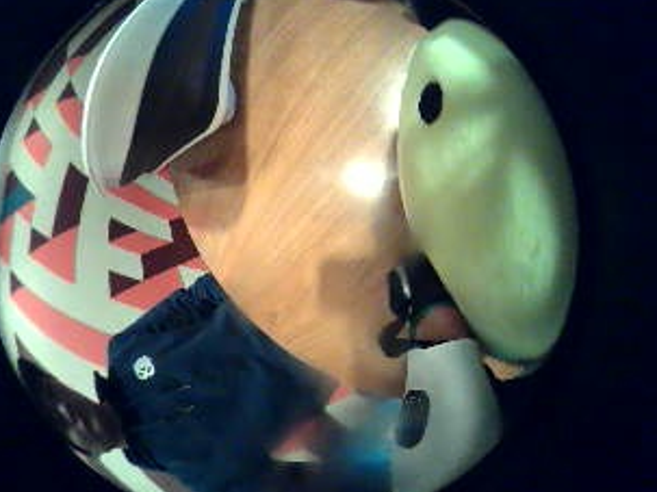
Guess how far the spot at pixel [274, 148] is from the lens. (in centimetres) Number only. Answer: 11.5
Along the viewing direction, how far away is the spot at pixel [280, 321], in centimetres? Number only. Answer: 16.7
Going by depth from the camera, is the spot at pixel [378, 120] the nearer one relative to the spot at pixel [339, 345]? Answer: Yes
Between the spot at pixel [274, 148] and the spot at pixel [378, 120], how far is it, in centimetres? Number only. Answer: 7.9
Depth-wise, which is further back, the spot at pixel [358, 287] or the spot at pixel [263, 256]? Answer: spot at pixel [263, 256]
